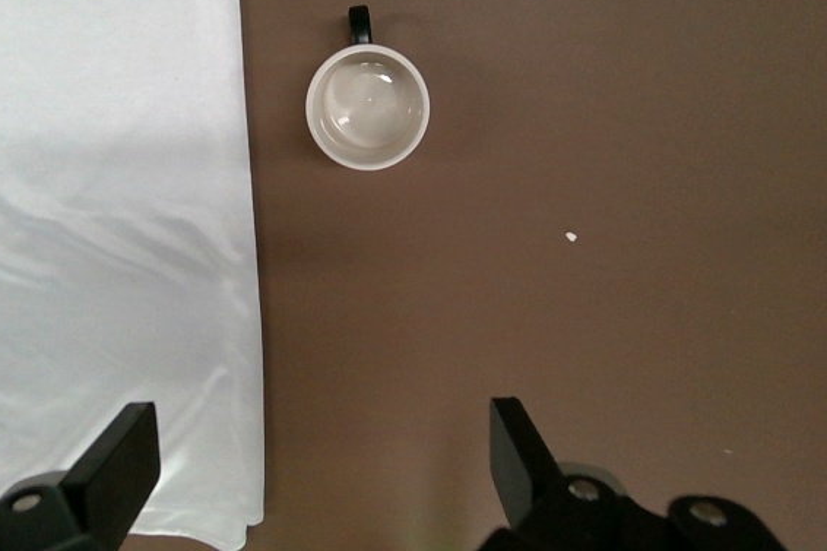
Operator: State whether the cup appears left or right of the gripper.
Robot: Right.
Operator: What's the forward offset of the cup from the fingertips along the tool axis? Say it as you would aloud.
Robot: Thirty-six centimetres.
Operator: Measure how far the cup sits above or below the gripper's centerline in the wrist view. Say it as you would aloud.
Robot: Up by ten centimetres.
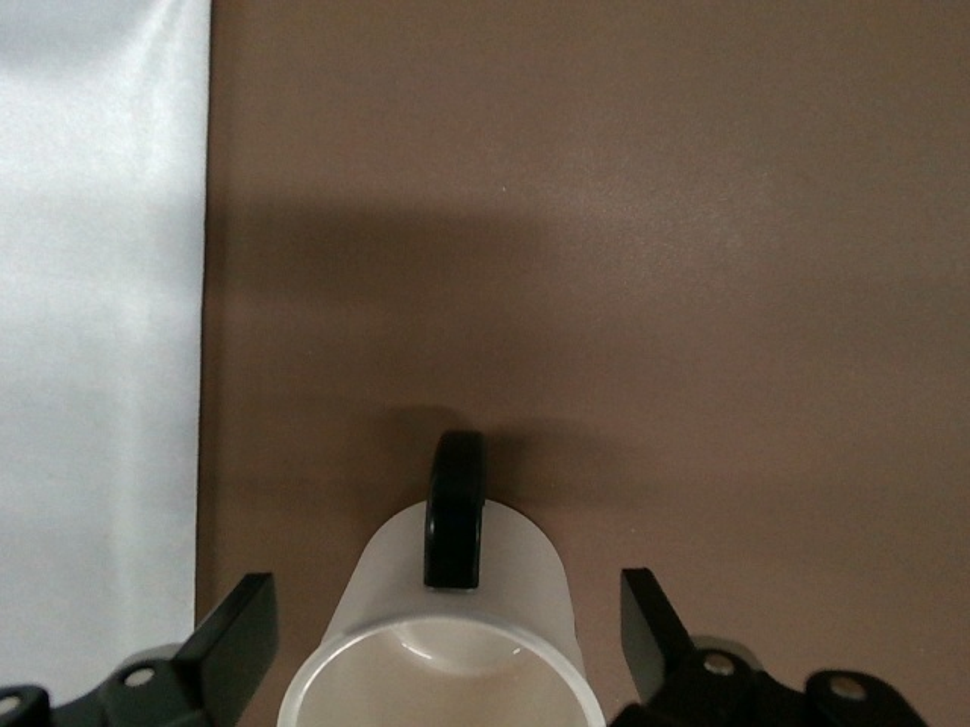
Operator: State whether the white mug appears left or right of the gripper.
Robot: Left.
Operator: What's the forward offset of the white mug from the fingertips along the tool axis? Say it as you would aloud.
Robot: Nine centimetres.
Operator: Measure how far the white mug sits above or below the gripper's centerline in the wrist view. Say it as you would aloud.
Robot: Down by eight centimetres.
